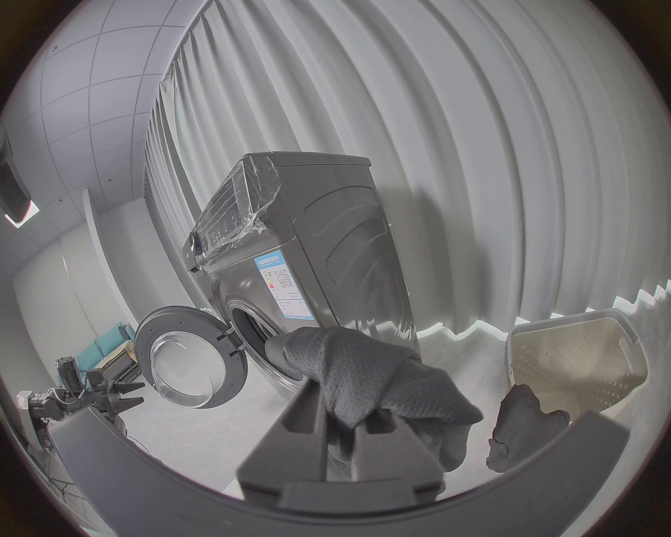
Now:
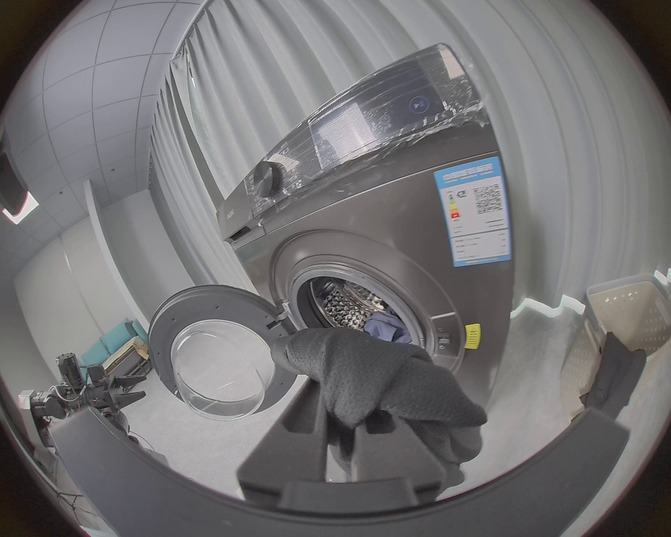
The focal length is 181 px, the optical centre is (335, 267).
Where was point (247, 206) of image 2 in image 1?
[192, 254]
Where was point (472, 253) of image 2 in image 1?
[290, 311]
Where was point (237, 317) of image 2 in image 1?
[195, 331]
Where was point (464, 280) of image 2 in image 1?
[296, 328]
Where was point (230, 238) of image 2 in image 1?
[190, 271]
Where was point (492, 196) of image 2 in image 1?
[285, 277]
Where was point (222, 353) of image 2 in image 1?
[186, 357]
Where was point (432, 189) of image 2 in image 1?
[256, 269]
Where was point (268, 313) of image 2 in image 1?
[218, 329]
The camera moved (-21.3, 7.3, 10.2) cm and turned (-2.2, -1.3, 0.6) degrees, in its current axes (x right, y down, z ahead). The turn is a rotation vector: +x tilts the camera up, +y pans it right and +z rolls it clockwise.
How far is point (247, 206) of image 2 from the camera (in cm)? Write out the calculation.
Match in image 1: (192, 254)
Lens distortion: too large to triangulate
Depth by eye ~ 32.8 cm
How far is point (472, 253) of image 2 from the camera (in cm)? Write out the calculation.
Match in image 1: (290, 311)
Lens distortion: too large to triangulate
Depth by eye ~ 17.0 cm
